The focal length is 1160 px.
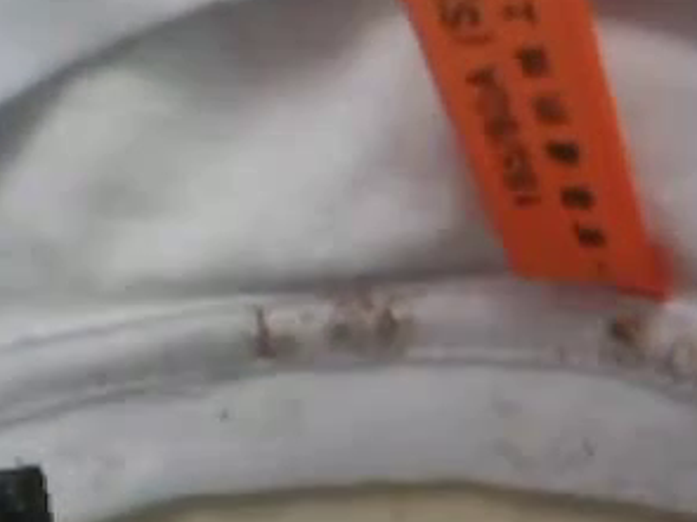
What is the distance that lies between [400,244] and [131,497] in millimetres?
48

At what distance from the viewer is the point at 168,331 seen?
0.437 feet

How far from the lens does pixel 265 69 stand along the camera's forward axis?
4.73 inches

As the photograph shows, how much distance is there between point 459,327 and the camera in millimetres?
125

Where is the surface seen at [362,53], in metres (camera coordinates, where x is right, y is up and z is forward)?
(0.001, 0.021, 0.116)

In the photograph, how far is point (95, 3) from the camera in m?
0.12

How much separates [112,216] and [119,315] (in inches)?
0.45

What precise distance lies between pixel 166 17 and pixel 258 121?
1.4 centimetres

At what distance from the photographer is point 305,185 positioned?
123 millimetres

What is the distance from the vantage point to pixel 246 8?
118 millimetres

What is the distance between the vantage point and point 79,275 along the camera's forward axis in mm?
134

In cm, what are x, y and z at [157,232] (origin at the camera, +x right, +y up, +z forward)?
(-2.0, 0.3, 13.0)

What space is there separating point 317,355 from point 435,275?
0.02 metres

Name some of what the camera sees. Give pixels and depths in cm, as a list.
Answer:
- collar [457,402]: 12.9 cm

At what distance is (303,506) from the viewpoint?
14.1 centimetres
